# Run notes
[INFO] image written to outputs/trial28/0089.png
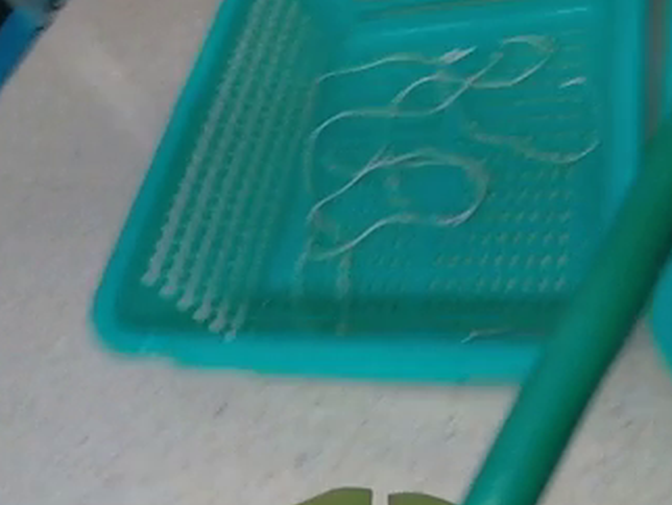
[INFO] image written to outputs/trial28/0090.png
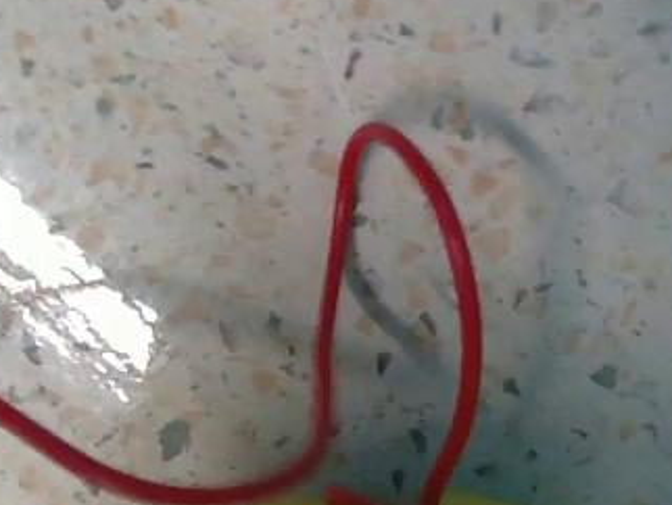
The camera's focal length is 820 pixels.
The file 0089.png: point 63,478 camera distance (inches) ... 19.6
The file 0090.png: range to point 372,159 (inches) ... 3.4
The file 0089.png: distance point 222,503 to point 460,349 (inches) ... 7.6
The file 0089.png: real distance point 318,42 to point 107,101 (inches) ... 8.5
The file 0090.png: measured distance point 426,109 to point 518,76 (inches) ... 0.4
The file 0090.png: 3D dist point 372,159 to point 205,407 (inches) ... 1.3
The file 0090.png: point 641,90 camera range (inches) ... 3.3
